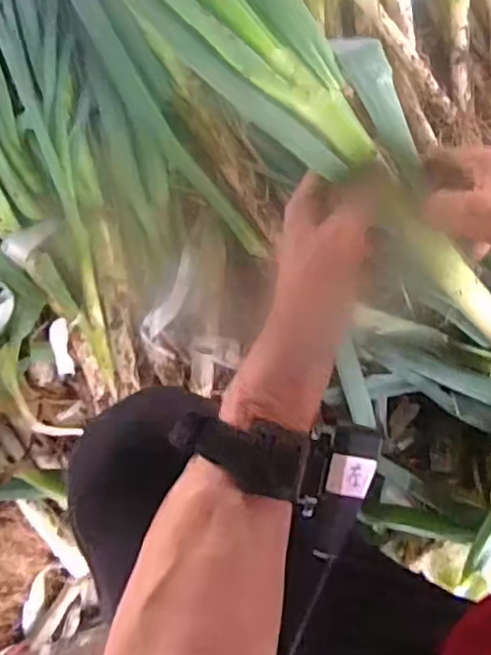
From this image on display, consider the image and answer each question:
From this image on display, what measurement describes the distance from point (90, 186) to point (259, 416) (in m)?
0.503

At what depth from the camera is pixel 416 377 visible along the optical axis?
0.721m

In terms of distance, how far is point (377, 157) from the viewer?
1.159 ft

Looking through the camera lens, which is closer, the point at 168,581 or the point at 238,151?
the point at 168,581

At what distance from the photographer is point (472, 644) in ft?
1.179

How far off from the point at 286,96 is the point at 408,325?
0.446 metres

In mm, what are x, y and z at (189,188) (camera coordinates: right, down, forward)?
(-69, -198, 749)

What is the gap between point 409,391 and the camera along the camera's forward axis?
0.726 meters

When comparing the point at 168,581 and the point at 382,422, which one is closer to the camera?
the point at 168,581

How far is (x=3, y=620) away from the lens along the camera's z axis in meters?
0.788

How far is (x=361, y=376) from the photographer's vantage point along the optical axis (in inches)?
28.59

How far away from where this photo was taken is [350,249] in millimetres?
335

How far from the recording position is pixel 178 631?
0.317 metres

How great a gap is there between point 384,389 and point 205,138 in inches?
16.03

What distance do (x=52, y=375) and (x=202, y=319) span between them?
0.603 ft

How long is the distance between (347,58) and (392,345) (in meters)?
0.454

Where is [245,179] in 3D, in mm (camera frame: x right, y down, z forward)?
(6, -204, 715)

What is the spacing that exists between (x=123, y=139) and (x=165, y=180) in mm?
77

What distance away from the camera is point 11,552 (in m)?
0.775

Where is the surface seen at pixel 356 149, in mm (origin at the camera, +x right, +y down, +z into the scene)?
(78, -124, 353)
